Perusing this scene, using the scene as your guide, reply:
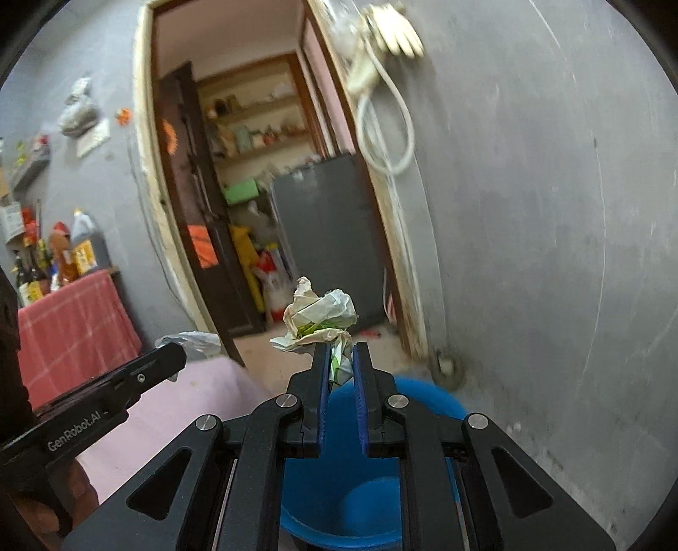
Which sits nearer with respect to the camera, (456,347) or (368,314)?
(456,347)

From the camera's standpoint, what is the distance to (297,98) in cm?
170.9

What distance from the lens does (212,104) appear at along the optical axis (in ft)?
5.292

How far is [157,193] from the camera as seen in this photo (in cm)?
64.1

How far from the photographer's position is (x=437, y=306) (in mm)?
896

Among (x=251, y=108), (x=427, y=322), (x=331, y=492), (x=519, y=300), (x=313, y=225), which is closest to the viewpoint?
(x=331, y=492)

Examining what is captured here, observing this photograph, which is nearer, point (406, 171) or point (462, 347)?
point (406, 171)

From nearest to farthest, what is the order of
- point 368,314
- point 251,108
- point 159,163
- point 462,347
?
point 159,163, point 462,347, point 368,314, point 251,108

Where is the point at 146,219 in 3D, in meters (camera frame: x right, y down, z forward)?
(-0.601, -0.201, 0.649)

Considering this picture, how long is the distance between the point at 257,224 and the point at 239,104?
1.106 metres

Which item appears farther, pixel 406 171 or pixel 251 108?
pixel 251 108

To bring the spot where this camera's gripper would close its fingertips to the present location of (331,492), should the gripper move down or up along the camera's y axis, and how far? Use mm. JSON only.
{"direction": "down", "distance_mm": 351}

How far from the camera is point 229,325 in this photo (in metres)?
1.600

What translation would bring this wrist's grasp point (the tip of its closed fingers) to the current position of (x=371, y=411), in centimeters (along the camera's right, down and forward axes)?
(0.9, 0.2, -5.8)

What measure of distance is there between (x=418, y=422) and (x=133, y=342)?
2.964ft

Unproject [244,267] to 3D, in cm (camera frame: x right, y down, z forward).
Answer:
(-59.8, -10.3, 162.2)

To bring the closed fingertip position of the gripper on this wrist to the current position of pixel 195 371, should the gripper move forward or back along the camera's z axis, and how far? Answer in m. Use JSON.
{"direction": "forward", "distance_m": 0.228}

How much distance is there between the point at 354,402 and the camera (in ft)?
1.247

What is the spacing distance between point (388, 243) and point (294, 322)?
77.2 cm

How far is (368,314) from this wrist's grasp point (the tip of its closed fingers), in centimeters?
117.4

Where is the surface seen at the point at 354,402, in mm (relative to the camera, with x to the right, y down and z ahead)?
(29, 187, 380)

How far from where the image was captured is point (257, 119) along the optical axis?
173.8cm

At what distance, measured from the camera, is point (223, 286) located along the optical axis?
1527 millimetres

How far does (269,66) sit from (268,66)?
0.44 inches

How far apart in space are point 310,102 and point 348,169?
108.1 centimetres

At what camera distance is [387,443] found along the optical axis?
2.43 inches

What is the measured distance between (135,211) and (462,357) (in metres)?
1.229
